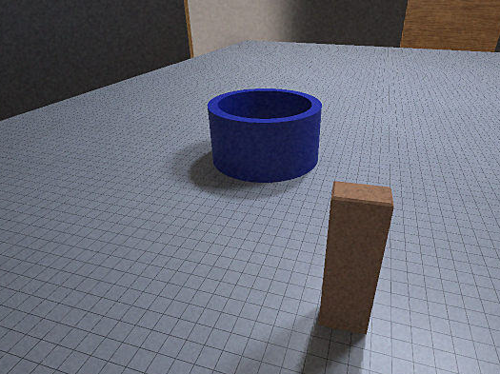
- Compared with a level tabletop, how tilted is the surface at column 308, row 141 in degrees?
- 90°
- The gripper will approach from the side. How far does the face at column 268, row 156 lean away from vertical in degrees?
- 0°
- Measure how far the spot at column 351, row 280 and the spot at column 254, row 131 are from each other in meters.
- 0.133 m
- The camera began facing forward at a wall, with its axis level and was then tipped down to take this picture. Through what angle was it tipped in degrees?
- 31°
